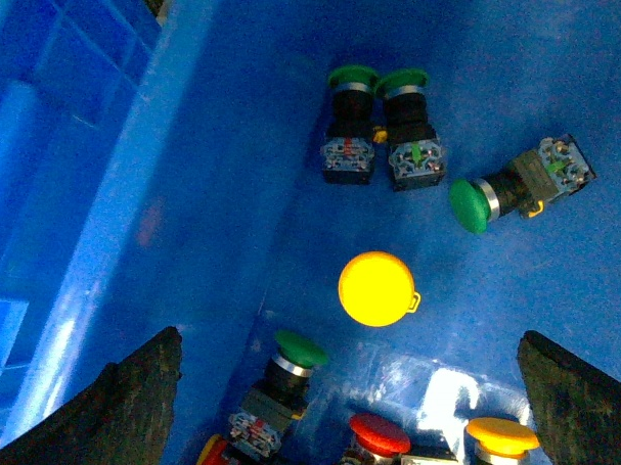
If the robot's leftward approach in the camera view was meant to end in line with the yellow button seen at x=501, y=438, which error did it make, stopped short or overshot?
Overshot.

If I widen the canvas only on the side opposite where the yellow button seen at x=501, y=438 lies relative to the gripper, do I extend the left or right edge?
Left.

